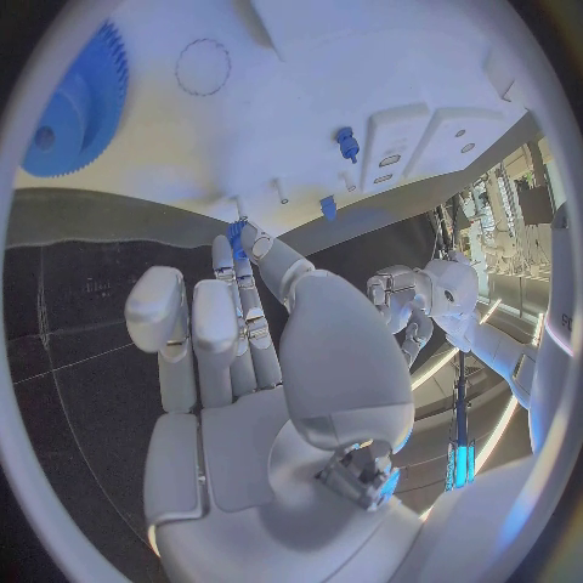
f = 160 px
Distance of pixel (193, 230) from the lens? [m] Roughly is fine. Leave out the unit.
0.17

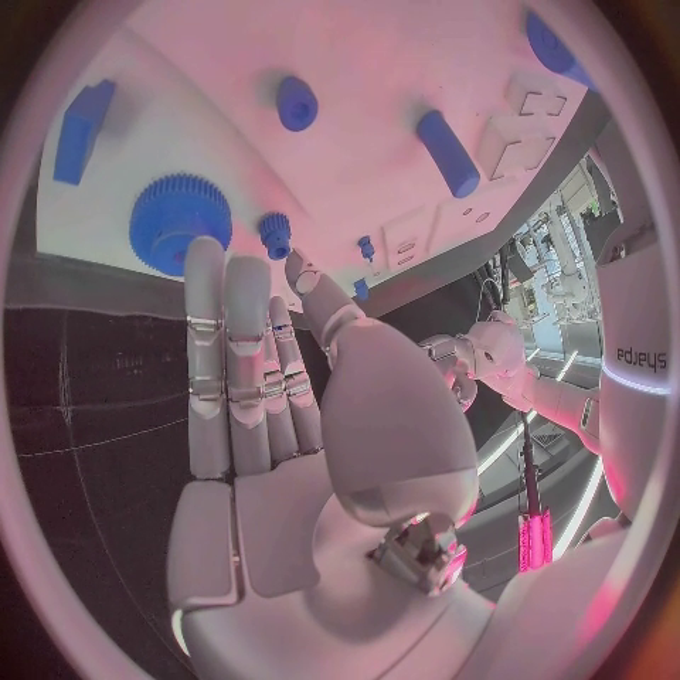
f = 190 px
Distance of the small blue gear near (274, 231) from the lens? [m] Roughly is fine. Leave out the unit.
0.12

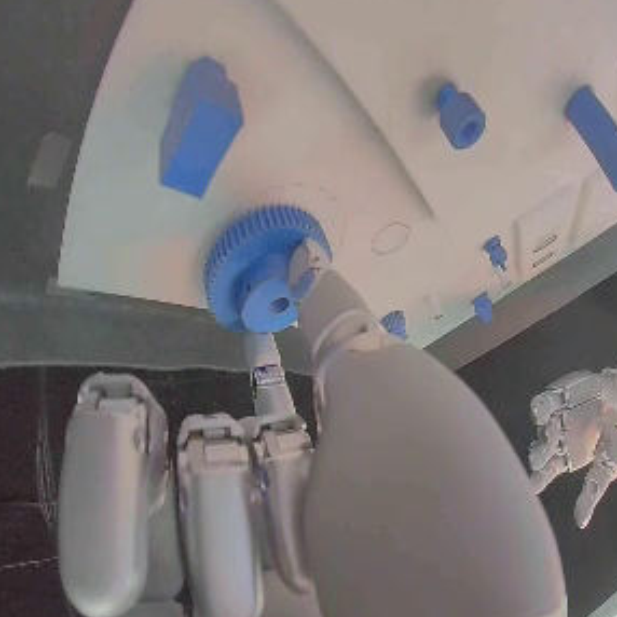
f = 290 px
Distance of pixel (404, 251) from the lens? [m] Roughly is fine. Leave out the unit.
0.18

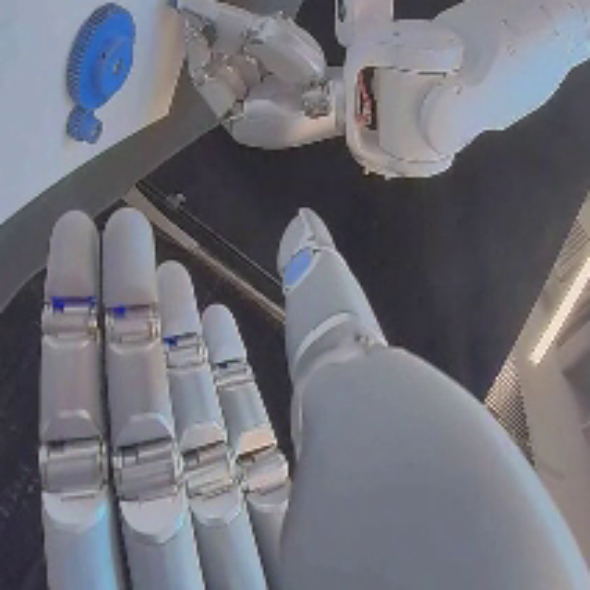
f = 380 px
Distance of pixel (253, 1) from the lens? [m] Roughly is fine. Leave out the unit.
0.46

